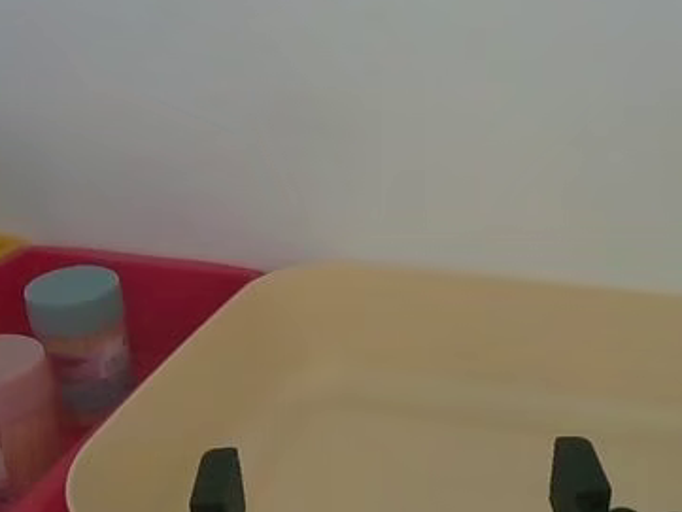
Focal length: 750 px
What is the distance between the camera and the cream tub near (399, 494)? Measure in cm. 36 cm
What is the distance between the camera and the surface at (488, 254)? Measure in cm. 42 cm
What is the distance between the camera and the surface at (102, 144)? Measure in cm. 47 cm
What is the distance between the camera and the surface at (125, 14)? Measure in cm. 43 cm
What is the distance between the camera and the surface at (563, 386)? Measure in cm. 40 cm
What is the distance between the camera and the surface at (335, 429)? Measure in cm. 41 cm
